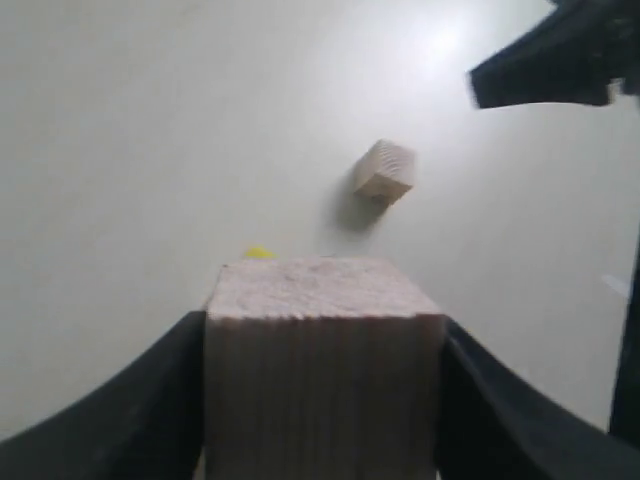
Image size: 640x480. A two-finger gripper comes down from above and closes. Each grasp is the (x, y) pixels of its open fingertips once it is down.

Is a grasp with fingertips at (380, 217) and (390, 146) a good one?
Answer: Yes

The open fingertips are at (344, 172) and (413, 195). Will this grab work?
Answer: Yes

